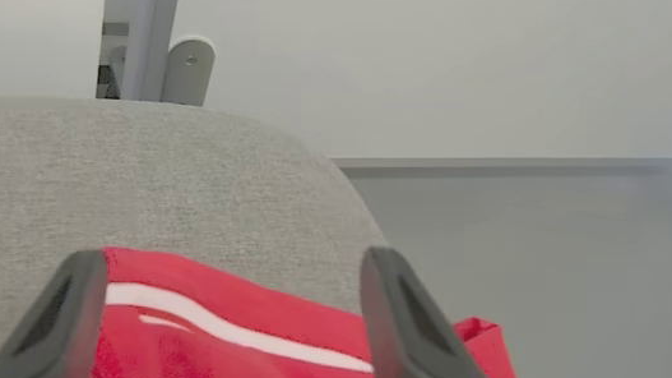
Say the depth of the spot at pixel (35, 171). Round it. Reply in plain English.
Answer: In camera coordinates, the spot at pixel (35, 171) has a depth of 30 cm.
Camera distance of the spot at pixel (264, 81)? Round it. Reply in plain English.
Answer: The camera is separated from the spot at pixel (264, 81) by 71 cm.
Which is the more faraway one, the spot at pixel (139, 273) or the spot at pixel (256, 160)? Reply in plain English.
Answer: For the spot at pixel (139, 273) versus the spot at pixel (256, 160), the deeper object is the spot at pixel (256, 160).
